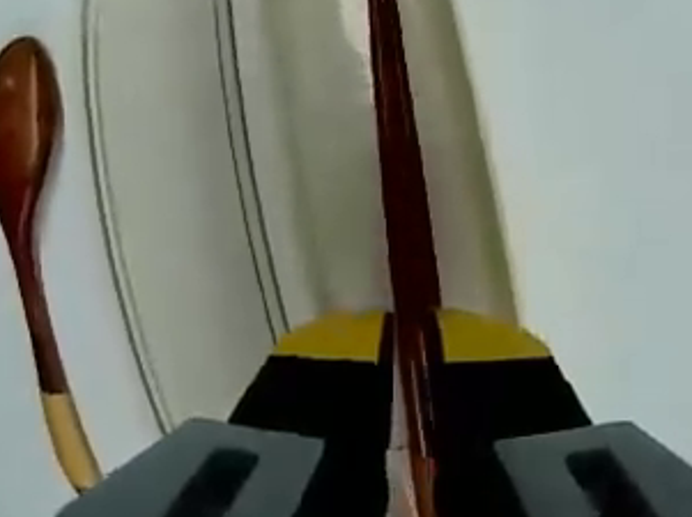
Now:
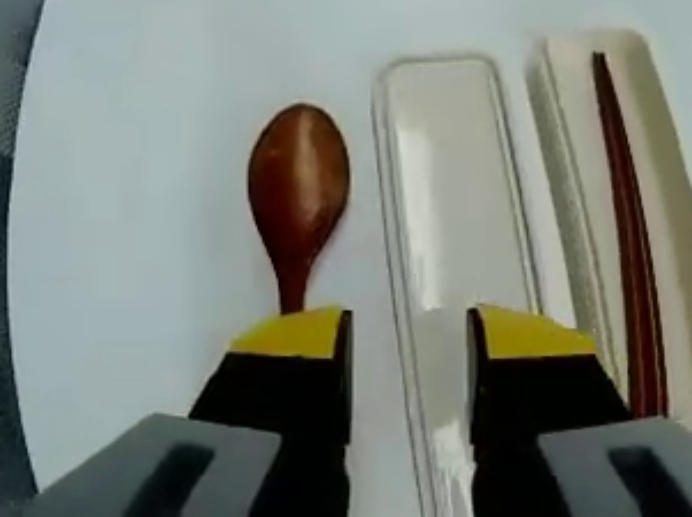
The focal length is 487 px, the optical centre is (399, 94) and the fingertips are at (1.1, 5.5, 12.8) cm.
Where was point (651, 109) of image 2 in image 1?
out of view
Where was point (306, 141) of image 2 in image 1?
[20, 83]
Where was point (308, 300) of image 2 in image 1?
[42, 256]
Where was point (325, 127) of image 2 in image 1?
[37, 63]
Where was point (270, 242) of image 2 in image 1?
out of view
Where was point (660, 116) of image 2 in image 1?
out of view
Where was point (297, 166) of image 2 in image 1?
[12, 114]
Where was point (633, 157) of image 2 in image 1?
[403, 28]
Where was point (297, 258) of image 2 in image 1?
[16, 213]
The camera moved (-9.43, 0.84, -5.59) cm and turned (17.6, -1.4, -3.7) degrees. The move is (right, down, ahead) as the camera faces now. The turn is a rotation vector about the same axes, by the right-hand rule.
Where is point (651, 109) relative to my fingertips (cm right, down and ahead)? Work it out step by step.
In image 1: out of view, so can't triangulate
Depth by eye ≈ 19.0 cm
Right of the camera ≈ 10.9 cm
Down from the camera ≈ 0.6 cm
From the fingertips = (right, down, depth) − fingertips = (10.9, 0.6, 19.0) − (1.1, 5.5, 12.8) = (9.8, -4.9, 6.2) cm
Would closing now pinch that exact spot? no
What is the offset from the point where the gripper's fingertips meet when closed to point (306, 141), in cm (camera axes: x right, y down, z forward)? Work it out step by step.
In image 1: (20, 83)
Lens distortion: too large to triangulate
Depth by eye ≈ 18.5 cm
Right of the camera = (x − centre x) × depth ÷ focal length = (306 − 399) × 18.5 ÷ 487 = -3.5 cm
Down from the camera = (y − centre y) × depth ÷ focal length = (141 − 94) × 18.5 ÷ 487 = 1.8 cm
From the fingertips = (right, down, depth) − fingertips = (-3.5, 1.8, 18.5) − (1.1, 5.5, 12.8) = (-4.6, -3.7, 5.7) cm
Would closing now pinch that exact spot? no
